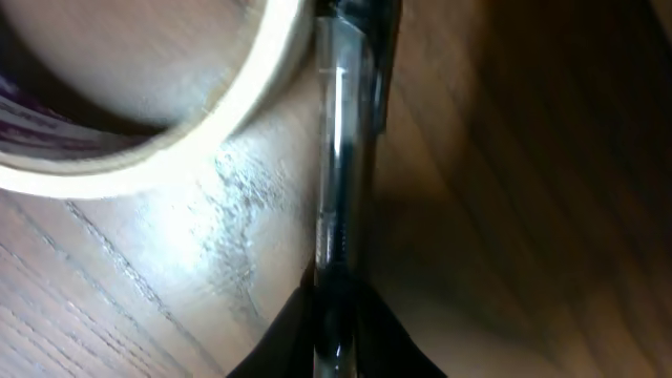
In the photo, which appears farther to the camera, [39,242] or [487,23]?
[39,242]

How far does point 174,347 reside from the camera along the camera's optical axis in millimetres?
103

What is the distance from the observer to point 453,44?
7.1 cm

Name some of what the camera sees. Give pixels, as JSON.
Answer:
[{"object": "thin clear-and-black pen", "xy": [341, 189]}]

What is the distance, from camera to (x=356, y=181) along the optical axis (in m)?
0.080

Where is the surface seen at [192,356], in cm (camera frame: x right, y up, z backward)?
(-4.3, -5.2, -10.4)

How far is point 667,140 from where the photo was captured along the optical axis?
0.247ft

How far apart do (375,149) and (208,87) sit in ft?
0.131

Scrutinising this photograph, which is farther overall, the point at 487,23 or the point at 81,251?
the point at 81,251

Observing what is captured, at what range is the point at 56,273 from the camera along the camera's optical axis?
0.314ft

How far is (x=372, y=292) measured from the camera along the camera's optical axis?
9.0cm

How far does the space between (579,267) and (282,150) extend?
0.081 m

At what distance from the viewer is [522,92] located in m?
0.073

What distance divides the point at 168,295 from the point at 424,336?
74 mm

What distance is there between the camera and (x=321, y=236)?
0.279ft

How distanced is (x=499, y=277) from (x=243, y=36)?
3.37 inches

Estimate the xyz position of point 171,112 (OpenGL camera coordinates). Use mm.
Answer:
(-37, 17, -78)
